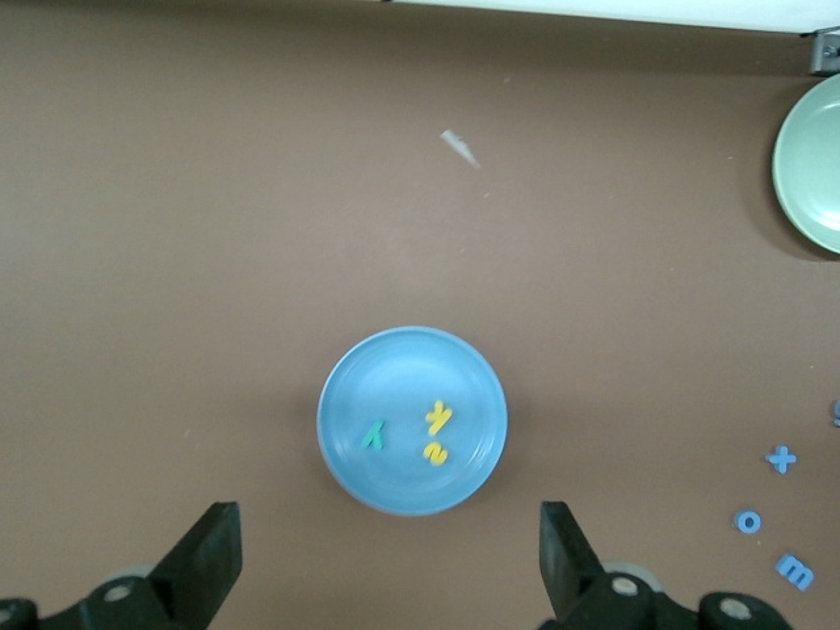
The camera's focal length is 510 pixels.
From this vantage point, how far off is the blue plate @ (394, 379) in inches? Digits only. -> 21.5
Are you pointing at the blue plate @ (394, 379) closely enough that the miss is under 0.8 in? -> no
